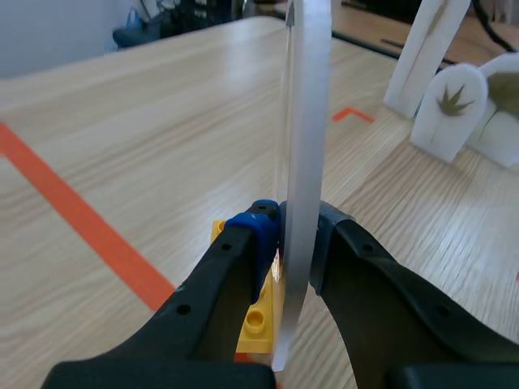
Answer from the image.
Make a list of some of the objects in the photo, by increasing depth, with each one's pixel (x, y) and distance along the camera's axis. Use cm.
1. white bookmark with leaf: [453, 104]; 31.2 cm
2. white bookmark with leaf: [496, 135]; 33.9 cm
3. white bookmark with leaf: [435, 27]; 34.2 cm

